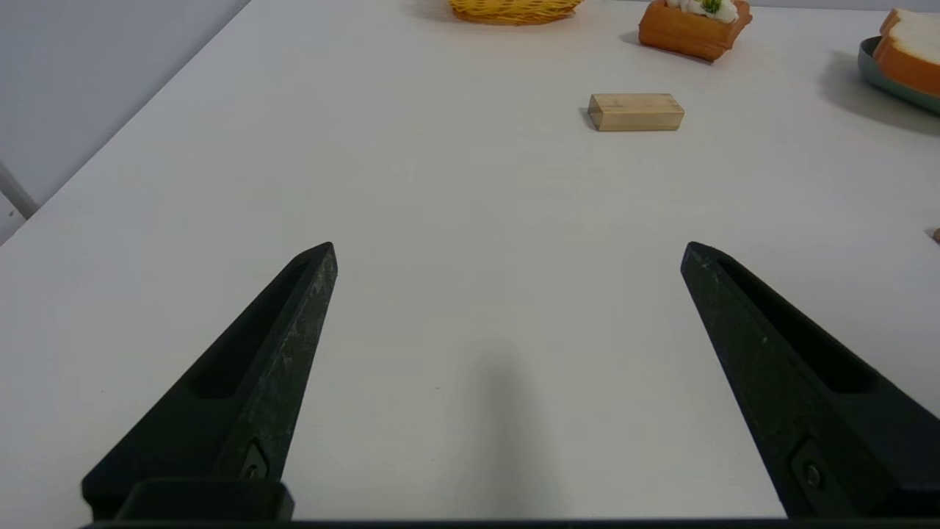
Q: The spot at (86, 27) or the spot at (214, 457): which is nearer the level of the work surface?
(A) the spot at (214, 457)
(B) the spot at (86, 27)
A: B
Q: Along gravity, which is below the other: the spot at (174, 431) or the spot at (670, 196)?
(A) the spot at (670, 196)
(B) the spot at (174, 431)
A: A
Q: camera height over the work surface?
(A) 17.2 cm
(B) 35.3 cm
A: A
